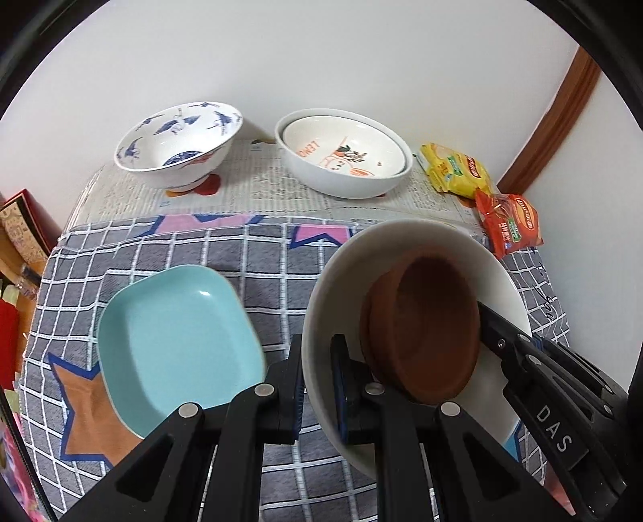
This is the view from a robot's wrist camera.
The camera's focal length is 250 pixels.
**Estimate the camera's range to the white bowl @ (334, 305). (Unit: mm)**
114 mm

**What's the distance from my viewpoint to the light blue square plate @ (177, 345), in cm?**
19.1 cm

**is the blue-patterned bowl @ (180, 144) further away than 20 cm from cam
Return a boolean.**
true

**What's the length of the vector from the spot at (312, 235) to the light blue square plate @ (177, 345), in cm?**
18.4 cm

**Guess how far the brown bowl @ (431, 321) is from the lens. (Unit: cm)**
12.2 cm

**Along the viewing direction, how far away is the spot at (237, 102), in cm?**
31.0 cm

